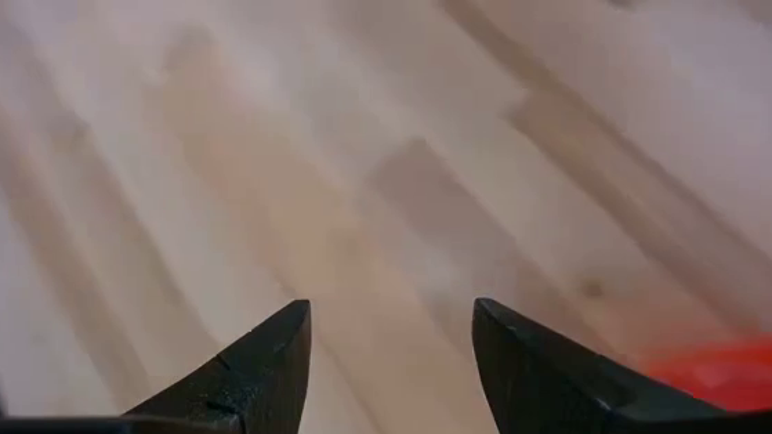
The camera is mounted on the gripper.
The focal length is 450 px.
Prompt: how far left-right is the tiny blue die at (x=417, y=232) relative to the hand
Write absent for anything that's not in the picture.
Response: absent

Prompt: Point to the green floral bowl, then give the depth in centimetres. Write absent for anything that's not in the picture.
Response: absent

